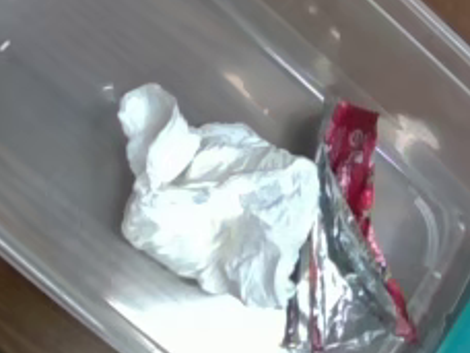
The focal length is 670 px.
Input: Does the tissue stretch wider than 5 centimeters?
Output: yep
Input: how far away is the tissue from the camera in this shot
Output: Its depth is about 31.6 centimeters.
